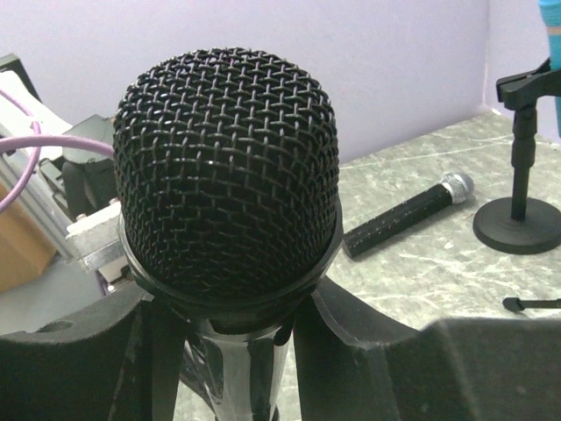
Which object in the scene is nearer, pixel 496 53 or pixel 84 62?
pixel 84 62

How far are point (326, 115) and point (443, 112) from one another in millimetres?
898

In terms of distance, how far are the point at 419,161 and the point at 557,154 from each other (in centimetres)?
21.6

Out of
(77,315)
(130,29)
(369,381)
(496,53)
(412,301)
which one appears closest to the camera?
(369,381)

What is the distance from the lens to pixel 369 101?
82.3cm

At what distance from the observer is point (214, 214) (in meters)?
0.062

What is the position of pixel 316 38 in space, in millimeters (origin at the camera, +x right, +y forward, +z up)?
(69, 735, 332)

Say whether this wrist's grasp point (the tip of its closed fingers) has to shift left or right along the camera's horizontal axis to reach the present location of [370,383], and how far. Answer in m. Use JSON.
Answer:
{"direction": "right", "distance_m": 0.028}

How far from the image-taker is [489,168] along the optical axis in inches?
26.91

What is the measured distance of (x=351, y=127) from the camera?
84.8cm

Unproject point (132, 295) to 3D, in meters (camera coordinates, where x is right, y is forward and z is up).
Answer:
(-0.037, 0.092, -0.021)

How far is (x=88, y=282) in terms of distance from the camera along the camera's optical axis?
76.7 centimetres

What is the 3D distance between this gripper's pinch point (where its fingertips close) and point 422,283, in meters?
0.445

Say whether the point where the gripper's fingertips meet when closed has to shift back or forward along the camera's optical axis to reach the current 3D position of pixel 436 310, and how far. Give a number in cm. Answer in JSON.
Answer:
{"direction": "forward", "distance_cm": 34.7}

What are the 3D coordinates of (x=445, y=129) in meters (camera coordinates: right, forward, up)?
(0.349, 0.830, 0.173)

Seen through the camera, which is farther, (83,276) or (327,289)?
(83,276)

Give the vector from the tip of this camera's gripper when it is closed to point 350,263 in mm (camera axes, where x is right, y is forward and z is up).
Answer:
(123, 453, -64)

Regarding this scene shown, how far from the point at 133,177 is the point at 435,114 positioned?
2.975 feet

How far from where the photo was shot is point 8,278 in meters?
0.820

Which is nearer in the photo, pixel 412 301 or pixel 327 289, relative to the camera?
pixel 327 289

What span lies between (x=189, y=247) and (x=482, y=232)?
1.897 feet

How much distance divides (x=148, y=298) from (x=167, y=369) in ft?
0.075

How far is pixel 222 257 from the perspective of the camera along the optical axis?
67 millimetres

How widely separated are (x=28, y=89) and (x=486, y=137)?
781 millimetres

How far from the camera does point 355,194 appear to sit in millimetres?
742

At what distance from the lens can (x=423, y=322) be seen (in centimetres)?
48.7

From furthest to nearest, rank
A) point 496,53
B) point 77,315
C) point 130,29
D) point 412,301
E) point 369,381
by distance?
1. point 496,53
2. point 130,29
3. point 412,301
4. point 77,315
5. point 369,381
